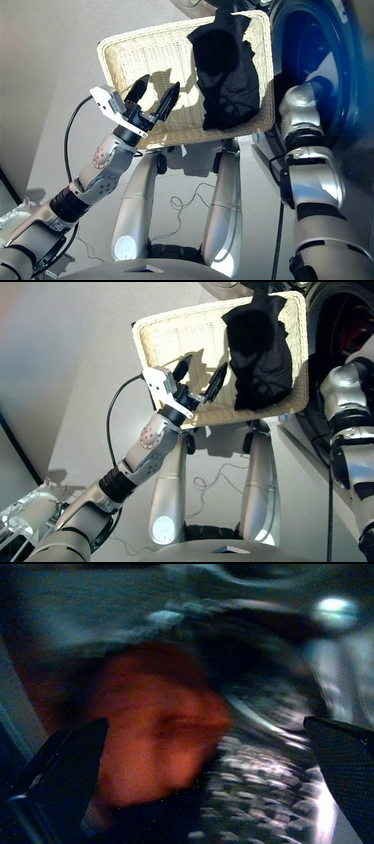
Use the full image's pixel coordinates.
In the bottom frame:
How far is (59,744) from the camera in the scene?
0.231 ft

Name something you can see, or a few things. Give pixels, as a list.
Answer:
- perforated drum [263,767]

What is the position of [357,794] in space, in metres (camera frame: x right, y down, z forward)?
(0.059, 0.032, 0.077)

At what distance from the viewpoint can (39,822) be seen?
59mm

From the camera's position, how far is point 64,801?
0.07 meters

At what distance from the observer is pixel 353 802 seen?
7.9 cm

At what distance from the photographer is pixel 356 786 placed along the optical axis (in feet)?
0.25

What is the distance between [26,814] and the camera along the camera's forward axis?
0.183ft

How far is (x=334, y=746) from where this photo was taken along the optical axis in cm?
8.6

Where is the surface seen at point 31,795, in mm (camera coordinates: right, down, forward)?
(-38, 23, 56)

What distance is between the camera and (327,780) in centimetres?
9.1
